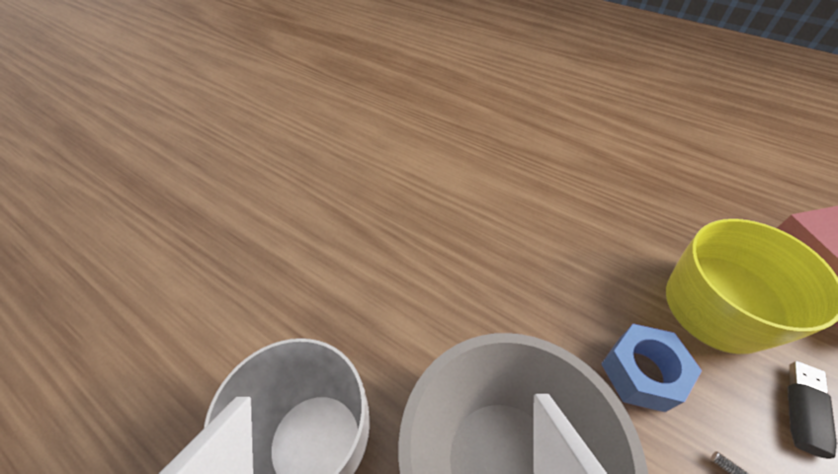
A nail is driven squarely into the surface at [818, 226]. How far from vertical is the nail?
0°.

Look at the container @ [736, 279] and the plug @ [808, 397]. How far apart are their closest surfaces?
0.009 m.

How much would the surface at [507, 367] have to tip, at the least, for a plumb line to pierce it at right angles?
64°.

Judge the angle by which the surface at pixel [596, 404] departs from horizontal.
65°.

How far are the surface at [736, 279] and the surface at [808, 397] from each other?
0.062 m.

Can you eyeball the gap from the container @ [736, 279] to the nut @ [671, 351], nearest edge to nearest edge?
0.018 m.

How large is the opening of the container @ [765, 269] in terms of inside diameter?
0.059 m.

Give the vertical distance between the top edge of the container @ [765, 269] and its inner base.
0.029 m.

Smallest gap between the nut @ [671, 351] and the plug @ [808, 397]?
0.043 m.

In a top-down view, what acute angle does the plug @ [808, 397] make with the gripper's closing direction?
62°.

